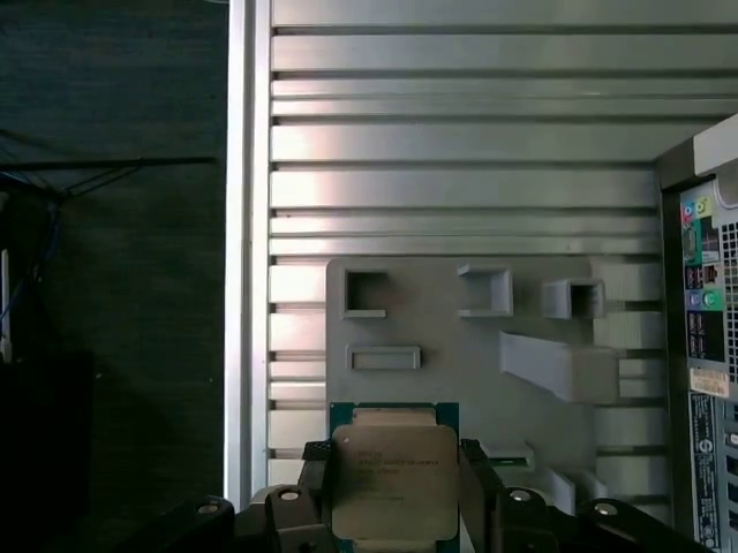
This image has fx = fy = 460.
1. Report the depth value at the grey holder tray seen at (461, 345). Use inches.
15 in
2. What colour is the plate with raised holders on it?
The plate is grey.
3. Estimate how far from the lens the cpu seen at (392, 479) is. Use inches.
6 in
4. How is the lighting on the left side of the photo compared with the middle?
Much darker on the left
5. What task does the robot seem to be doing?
Handling a computer processor chip
